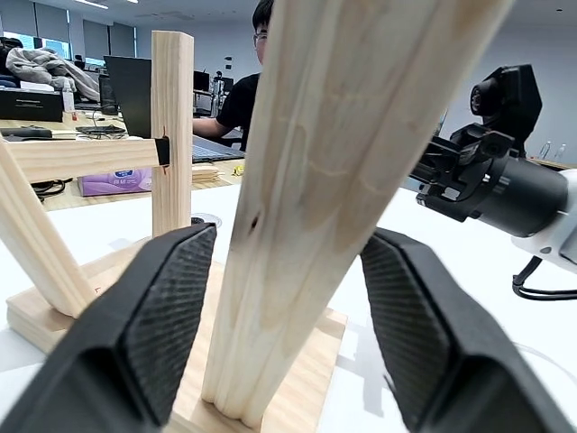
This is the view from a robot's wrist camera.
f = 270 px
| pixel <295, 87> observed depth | 0.068 m |
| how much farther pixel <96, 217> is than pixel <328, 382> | 0.184 m |
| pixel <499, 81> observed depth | 0.168 m |
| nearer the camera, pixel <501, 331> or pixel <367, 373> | Pixel <501, 331> |
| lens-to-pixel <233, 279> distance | 0.101 m |
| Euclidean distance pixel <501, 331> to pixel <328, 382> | 0.157 m |
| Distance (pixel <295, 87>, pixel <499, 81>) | 0.173 m |
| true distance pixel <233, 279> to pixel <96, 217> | 0.358 m |
